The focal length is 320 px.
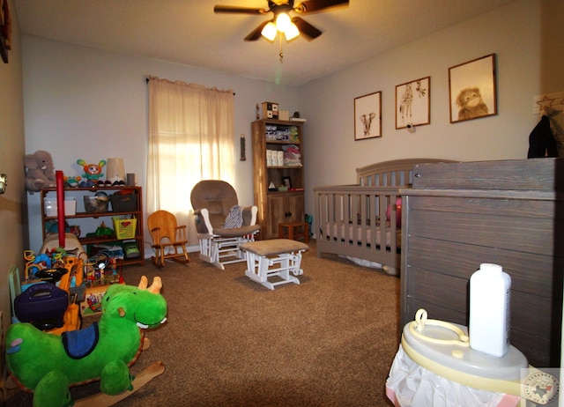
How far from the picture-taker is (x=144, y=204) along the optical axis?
405 centimetres

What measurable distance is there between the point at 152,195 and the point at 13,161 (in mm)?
1685

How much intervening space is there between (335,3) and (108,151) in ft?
9.79

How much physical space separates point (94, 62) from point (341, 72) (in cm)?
318

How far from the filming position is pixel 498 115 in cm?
308

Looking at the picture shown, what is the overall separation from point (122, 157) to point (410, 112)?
351 cm

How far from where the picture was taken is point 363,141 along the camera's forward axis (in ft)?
14.4

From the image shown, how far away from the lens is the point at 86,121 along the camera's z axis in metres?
3.72

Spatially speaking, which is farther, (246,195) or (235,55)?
(246,195)

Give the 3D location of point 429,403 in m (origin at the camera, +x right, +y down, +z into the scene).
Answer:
(0.38, 0.51, 0.83)

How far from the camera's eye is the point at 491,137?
3.13 m

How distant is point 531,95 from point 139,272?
4080mm

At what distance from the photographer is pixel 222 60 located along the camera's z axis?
164 inches

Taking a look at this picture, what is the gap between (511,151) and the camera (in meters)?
3.00

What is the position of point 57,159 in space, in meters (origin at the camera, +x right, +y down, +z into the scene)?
(-2.48, -0.48, 3.57)

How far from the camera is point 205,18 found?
10.0ft

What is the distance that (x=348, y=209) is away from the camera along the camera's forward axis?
3.42 meters

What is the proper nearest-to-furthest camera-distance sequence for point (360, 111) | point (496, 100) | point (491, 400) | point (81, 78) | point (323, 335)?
point (491, 400) → point (323, 335) → point (496, 100) → point (81, 78) → point (360, 111)

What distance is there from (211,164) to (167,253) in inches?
52.7

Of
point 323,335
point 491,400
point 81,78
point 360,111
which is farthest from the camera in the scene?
point 360,111

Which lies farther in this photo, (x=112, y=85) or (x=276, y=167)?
(x=276, y=167)

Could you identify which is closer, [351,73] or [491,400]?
[491,400]

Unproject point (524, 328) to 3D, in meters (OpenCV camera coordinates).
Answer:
(0.69, 0.36, 0.92)
